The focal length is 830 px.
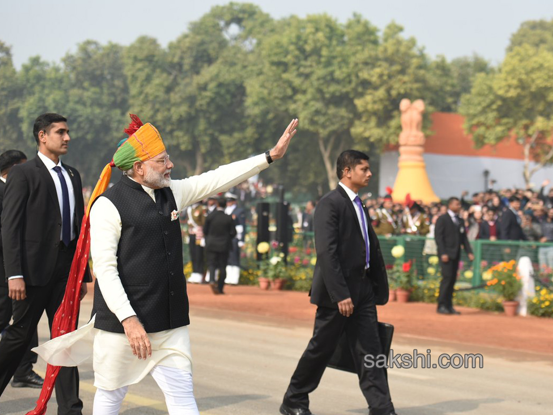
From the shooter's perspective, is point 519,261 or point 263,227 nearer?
point 519,261

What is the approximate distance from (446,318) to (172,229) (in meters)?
9.25

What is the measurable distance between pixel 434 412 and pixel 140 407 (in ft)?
7.27

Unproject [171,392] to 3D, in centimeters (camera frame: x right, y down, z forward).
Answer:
(-50, 87, 391)

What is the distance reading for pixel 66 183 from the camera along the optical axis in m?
5.66

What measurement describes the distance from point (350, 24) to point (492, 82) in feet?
44.3

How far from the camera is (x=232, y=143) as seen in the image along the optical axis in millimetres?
59975

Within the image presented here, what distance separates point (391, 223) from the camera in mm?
18012

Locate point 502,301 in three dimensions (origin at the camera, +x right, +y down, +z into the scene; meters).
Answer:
(3.65, 1.52, 13.44)

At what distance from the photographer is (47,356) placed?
4.30 meters

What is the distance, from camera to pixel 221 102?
6126cm

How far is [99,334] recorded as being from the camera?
405cm

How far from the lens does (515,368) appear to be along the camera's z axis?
8.61m

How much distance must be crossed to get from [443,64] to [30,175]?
51149 mm

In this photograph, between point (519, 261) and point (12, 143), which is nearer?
point (519, 261)

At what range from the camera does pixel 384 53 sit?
50.8 m

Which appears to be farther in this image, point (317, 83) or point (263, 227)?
point (317, 83)

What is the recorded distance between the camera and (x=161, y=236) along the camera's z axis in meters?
4.05

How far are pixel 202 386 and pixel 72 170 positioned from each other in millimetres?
2365

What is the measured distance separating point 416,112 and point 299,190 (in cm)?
2855

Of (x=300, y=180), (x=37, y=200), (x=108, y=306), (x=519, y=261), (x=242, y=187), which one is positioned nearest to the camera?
(x=108, y=306)

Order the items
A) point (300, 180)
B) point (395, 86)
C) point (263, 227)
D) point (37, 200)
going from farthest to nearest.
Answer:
point (300, 180), point (395, 86), point (263, 227), point (37, 200)

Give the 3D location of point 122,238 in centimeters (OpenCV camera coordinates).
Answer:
(-74, 15, 402)
